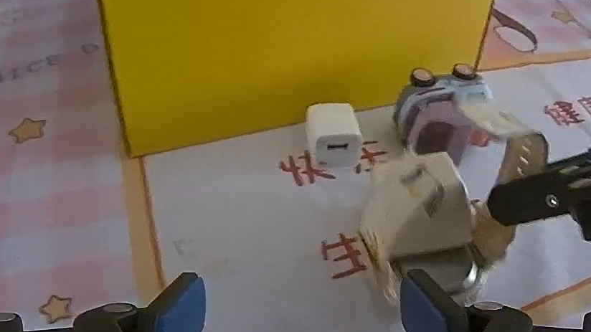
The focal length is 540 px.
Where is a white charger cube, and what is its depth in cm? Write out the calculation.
Position in the image: (335, 134)
Edge pixels: (333, 103), (333, 168)
Apparent size = 168 − 103 = 65 px
True size ≈ 3.7 cm
Distance = focal length × true size / apparent size = 540 × 3.7 / 65 = 30.7 cm
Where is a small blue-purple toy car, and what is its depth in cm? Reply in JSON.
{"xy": [441, 107], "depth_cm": 29.7}
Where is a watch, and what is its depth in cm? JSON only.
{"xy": [418, 217], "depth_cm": 20.4}
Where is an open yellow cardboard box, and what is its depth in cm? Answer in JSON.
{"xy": [297, 32], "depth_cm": 28.6}
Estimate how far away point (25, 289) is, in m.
0.228
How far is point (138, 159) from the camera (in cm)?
30.1
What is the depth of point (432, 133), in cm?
29.6
